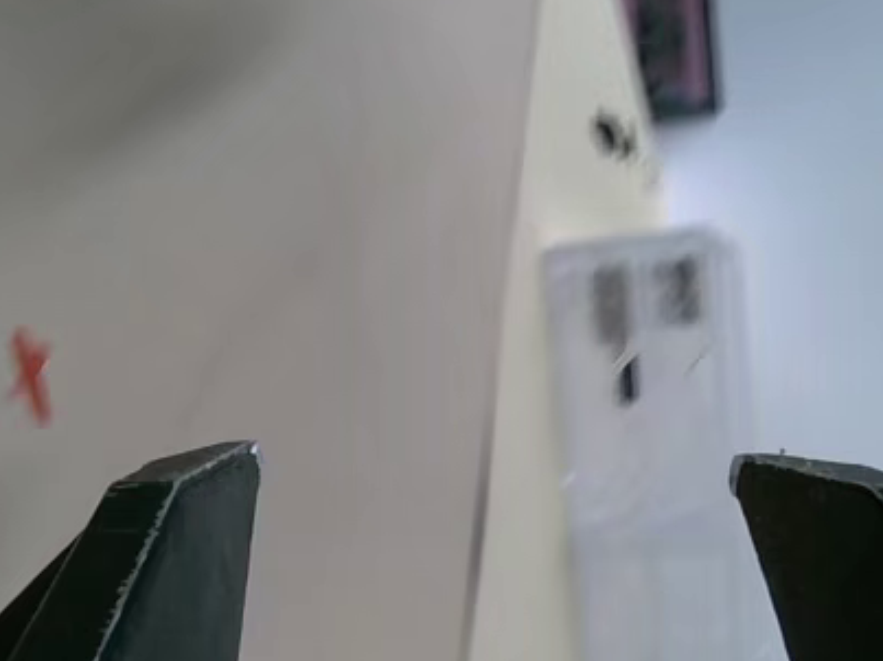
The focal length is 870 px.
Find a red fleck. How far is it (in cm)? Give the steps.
Position in the image: (31, 353)
Opposite edges: (29, 333), (32, 414)
Size in pixels = √((32 − 29)² + (414 − 333)²) = 81 px
Real size ≈ 1.4 cm
Distance = focal length × real size / size in pixels = 870 × 1.4 / 81 = 15.0 cm
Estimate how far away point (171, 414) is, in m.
0.18
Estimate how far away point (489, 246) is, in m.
0.39
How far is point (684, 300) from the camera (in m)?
0.43
